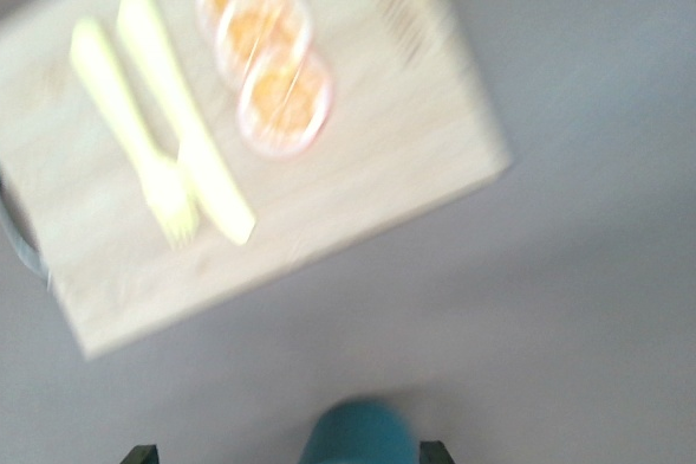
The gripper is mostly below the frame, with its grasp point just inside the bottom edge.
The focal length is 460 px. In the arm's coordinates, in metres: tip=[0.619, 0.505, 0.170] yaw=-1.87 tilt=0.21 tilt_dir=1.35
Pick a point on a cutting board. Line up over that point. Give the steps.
Cutting board: pixel (408, 141)
Spot straight below the gripper: (352, 337)
Gap right in the picture ≈ 0.038 m
Gap up in the picture ≈ 0.133 m
Picture right, in the arm's axes = (cos(yaw), sin(yaw)) = (cos(-1.87), sin(-1.87)) = (-0.295, -0.956)
Picture up, in the arm's axes = (-sin(yaw), cos(yaw)) = (0.956, -0.295)
Move = gap right · picture right + gap up · picture up = 0.038 · (-0.295, -0.956) + 0.133 · (0.956, -0.295) = (0.116, -0.076) m
New position = tip + move = (0.619, 0.505) + (0.116, -0.076) = (0.735, 0.429) m
Length of the move = √(0.116² + (-0.076)²) = 0.139 m
Already lined up (within 0.02 m)? 0.139 ≥ 0.02, so no
